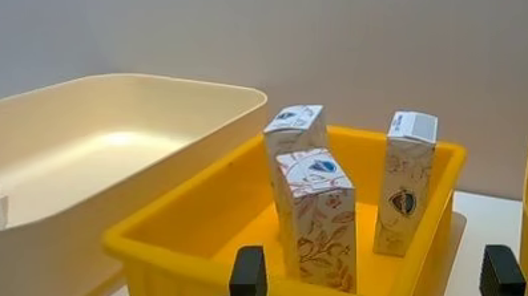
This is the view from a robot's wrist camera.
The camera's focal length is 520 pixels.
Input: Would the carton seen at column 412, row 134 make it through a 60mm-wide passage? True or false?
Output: True
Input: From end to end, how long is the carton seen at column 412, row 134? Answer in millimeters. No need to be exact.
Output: 112
